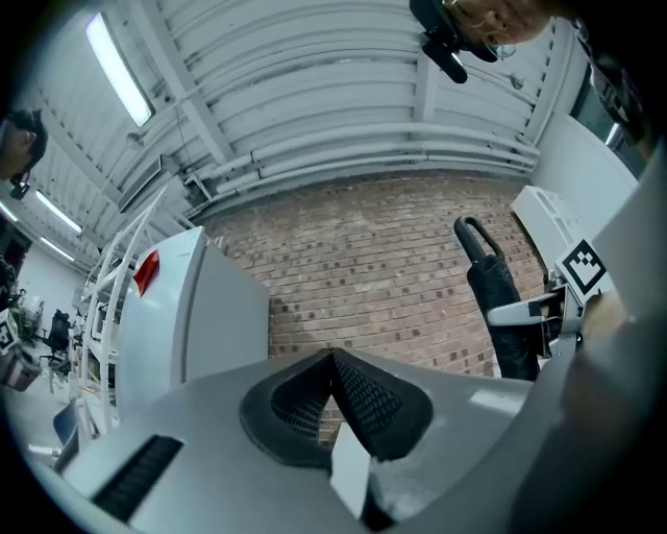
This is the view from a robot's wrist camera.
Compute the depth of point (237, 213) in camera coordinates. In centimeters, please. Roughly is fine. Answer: Roughly 143cm
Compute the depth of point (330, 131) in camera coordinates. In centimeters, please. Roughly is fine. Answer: Roughly 100cm
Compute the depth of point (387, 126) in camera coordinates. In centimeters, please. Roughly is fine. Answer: Roughly 97cm
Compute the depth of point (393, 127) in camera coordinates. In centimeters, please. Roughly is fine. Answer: Roughly 97cm
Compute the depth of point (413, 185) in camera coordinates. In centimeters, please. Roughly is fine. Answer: Roughly 124cm
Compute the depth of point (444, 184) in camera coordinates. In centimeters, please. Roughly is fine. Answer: Roughly 122cm
